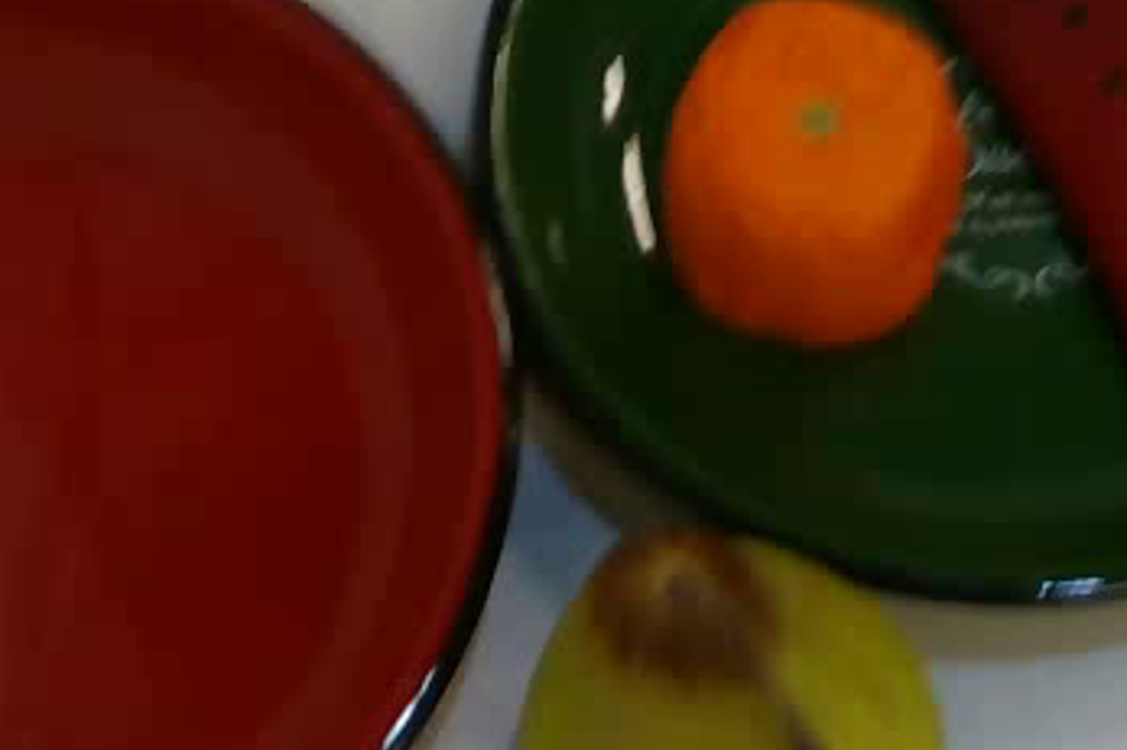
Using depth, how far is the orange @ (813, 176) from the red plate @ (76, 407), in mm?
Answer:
164 millimeters
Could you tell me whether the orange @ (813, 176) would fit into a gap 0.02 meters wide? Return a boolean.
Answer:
false
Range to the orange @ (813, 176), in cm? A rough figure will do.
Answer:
39 centimeters
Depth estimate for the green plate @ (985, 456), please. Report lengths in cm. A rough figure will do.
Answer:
41 centimeters
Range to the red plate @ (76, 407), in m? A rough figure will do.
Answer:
0.42 meters
